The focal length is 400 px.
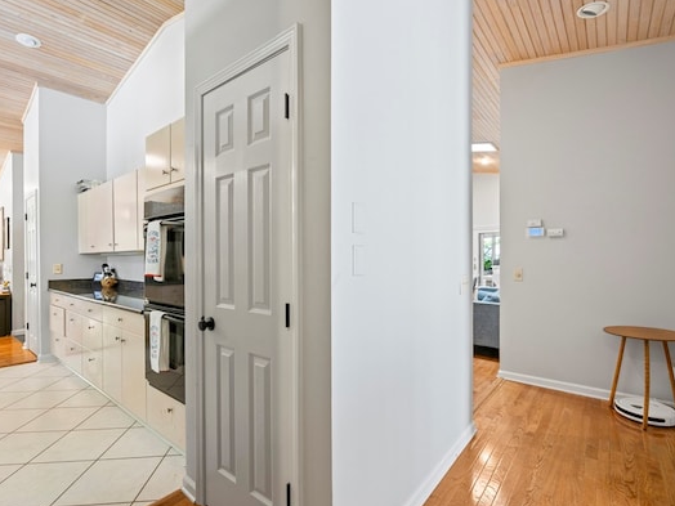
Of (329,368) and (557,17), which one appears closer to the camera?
(329,368)

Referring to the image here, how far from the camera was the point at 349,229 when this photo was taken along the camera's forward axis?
1498 mm

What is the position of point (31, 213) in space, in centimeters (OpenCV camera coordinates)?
(-377, -49, 499)

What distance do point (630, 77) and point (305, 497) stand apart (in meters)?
3.92

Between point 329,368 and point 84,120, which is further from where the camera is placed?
point 84,120

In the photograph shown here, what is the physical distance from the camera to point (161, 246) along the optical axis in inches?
95.0

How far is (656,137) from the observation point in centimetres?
322

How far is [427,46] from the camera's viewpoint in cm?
211

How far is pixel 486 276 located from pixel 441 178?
24.3 ft

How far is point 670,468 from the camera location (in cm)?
234

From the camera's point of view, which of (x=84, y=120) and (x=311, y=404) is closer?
(x=311, y=404)

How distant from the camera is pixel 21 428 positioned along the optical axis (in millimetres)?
2940

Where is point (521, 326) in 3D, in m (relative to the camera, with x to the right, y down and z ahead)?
(1.74, 0.69, 3.83)

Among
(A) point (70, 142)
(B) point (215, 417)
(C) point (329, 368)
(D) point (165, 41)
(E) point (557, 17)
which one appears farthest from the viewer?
(A) point (70, 142)

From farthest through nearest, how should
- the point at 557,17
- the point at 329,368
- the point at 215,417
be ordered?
1. the point at 557,17
2. the point at 215,417
3. the point at 329,368

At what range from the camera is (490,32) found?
3382 mm

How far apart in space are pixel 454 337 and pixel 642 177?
7.37ft

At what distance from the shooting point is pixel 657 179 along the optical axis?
3215 millimetres

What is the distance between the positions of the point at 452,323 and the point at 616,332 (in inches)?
62.6

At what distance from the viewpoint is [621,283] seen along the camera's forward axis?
3.36 m

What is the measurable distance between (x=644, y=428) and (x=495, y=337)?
78.2 inches

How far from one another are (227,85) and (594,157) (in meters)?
3.14

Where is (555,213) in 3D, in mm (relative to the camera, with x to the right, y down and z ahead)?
(1960, -360, 3631)
